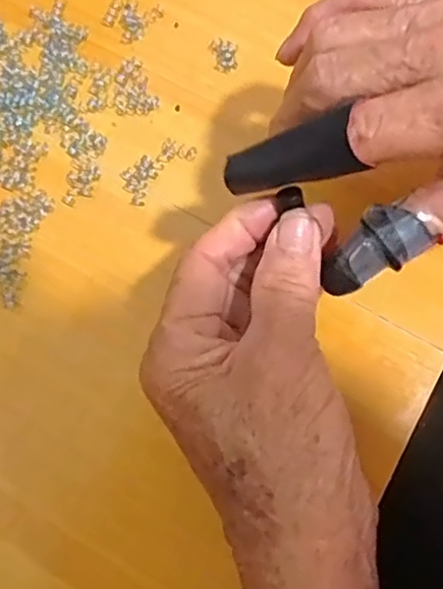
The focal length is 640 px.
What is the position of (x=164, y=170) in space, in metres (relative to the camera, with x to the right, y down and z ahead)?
(-0.029, -0.063, 0.315)

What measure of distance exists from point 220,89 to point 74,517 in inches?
8.50

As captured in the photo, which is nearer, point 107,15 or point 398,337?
point 398,337

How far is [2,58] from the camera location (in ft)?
1.09

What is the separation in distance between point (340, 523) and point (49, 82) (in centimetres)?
25.7

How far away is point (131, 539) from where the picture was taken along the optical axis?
0.27 m

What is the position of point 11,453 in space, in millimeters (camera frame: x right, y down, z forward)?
(-91, 68, 284)

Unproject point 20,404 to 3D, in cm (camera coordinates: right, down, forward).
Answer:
(-9.0, 4.8, 29.1)

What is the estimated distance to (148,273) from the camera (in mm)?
302

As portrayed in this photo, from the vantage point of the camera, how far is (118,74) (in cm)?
32.8

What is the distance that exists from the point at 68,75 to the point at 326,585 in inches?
10.51

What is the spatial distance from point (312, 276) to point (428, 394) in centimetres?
9.7

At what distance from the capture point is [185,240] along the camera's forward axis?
30.6 centimetres

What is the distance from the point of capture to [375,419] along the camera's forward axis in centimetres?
28.2

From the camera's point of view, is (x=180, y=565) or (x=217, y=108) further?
(x=217, y=108)

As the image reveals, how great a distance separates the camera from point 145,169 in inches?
12.42

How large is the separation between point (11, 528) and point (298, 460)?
147mm

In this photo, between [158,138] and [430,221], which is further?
[158,138]

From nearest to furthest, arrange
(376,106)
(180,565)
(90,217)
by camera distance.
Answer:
(376,106) < (180,565) < (90,217)

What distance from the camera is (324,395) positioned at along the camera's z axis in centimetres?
20.0

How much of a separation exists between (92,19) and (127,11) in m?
0.02

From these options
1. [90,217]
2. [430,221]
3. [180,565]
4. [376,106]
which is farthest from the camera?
[90,217]

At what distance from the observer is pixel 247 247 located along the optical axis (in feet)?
0.79
